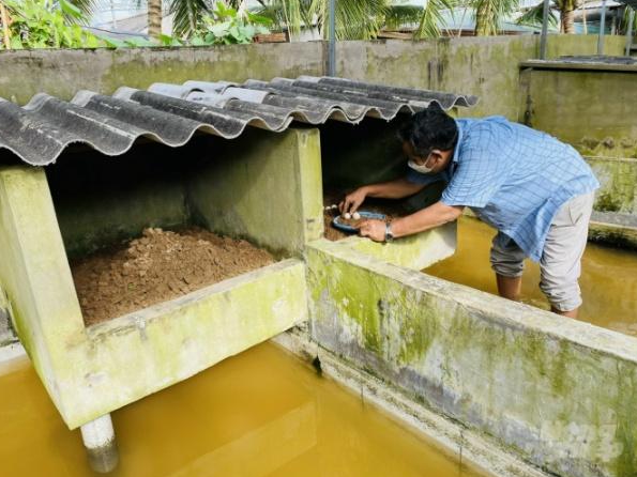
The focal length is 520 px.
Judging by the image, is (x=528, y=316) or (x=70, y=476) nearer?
(x=528, y=316)

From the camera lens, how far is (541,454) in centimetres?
256

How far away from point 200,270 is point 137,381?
857 mm

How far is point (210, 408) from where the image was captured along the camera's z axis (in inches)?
149

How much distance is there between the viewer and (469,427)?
2.88 m

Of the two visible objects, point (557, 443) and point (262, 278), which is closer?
point (557, 443)

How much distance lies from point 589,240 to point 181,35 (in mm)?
9161

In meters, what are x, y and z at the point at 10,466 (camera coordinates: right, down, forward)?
(-1.97, 1.46, 3.33)

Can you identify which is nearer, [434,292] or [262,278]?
[434,292]

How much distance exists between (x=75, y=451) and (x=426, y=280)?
2517 millimetres

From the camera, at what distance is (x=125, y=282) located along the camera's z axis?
11.3 feet

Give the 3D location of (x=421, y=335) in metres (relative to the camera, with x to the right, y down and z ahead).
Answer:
(0.59, 0.55, 2.97)

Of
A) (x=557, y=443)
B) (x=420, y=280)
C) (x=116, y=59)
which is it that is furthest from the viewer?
(x=116, y=59)

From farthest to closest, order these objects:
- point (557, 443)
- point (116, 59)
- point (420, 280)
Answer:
point (116, 59) > point (420, 280) > point (557, 443)

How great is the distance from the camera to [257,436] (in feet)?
11.7

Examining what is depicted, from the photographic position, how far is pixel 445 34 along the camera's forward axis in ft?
56.6

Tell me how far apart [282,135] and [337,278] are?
39.5 inches

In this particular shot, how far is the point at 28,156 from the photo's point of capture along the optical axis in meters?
2.34

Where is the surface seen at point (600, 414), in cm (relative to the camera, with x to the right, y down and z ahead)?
(124, 77, 228)

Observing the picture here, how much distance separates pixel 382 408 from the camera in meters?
3.38

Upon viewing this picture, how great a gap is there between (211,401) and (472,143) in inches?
101

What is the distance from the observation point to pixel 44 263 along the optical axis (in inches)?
103

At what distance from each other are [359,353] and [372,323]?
0.31 m
